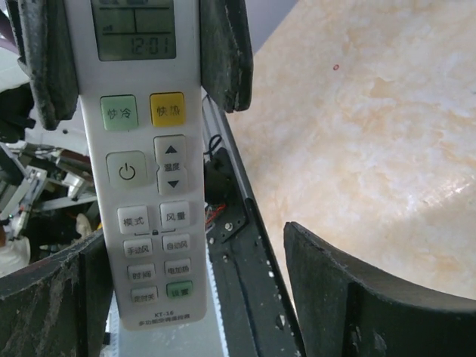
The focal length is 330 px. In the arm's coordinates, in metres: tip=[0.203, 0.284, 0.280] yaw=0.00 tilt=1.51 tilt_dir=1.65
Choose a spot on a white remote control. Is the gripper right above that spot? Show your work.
White remote control: pixel (134, 35)
Spot straight below the gripper: (435, 314)
Offset right in the picture ≈ 0.055 m, after correcting for the viewing angle (in raw pixels, the point is left of the landing spot)
Offset up in the picture ≈ 0.013 m
Picture right, in the arm's axes = (cos(yaw), sin(yaw)) = (cos(0.00), sin(0.00)) = (1.000, 0.000)
Picture up, in the arm's axes = (-sin(yaw), cos(yaw)) = (0.000, 1.000)
Move = offset right * picture right + offset up * picture up = 0.055 * (1.000, 0.000) + 0.013 * (0.000, 1.000) = (0.055, 0.013) m
Target = tip + move = (0.203, 0.284) + (0.055, 0.013) = (0.258, 0.297) m
Length of the move = sqrt(0.055^2 + 0.013^2) = 0.057 m
Lined up (within 0.02 m)? 0.057 >= 0.02, so no
